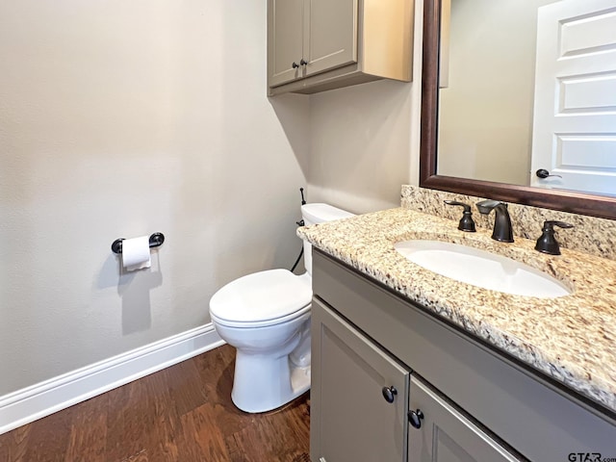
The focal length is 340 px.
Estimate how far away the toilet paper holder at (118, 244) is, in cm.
164.0
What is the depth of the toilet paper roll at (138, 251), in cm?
153.9
